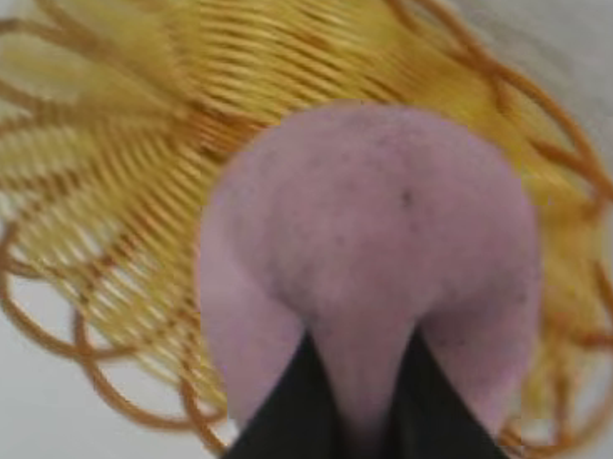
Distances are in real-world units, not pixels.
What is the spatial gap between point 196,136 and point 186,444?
0.341 ft

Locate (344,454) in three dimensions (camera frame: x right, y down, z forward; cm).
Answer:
(0.4, 2.4, 9.4)

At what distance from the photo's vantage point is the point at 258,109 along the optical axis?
22.4 cm

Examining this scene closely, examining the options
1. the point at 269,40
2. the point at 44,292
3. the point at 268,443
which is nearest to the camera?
the point at 268,443

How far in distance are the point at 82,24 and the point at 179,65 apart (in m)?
0.028

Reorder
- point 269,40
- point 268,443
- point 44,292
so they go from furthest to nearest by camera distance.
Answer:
point 44,292, point 269,40, point 268,443

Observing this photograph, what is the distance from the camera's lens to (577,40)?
0.742 ft

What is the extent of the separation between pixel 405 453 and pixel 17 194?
0.578 feet

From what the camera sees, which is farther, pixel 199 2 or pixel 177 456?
pixel 177 456

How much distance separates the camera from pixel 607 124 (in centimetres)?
22.9

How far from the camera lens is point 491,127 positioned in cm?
20.8

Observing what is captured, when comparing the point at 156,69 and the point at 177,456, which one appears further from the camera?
the point at 177,456

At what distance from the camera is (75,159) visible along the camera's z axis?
23.6 cm

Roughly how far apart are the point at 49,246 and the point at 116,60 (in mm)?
53

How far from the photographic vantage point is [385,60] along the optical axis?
20.9 centimetres

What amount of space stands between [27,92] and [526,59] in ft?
0.445

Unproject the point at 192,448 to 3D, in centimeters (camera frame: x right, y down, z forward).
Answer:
(-3.5, 6.8, 28.0)

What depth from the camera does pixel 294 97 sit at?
21.8cm

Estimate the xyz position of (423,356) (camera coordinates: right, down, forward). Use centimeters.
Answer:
(1.5, 1.6, 11.1)

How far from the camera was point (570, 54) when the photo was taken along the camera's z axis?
22.7 cm

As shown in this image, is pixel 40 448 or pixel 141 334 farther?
pixel 40 448

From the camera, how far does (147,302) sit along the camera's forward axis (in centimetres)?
23.8

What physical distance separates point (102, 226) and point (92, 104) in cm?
3.3
